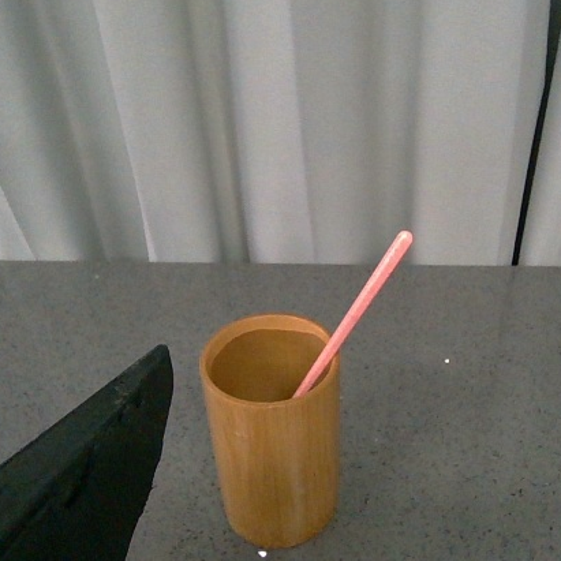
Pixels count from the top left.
The holder at (270, 438) — how much sideways and how much up or down to line up? Tell me briefly. About 0.046 m left and 0.171 m down.
Is the separation between the chopstick at (355, 313) and the tool tip below 0.08 m? (Y/N) N.
how far do I still have to push forward to be even with the holder at (270, 438)
Tell me briefly. Close to 0.125 m.
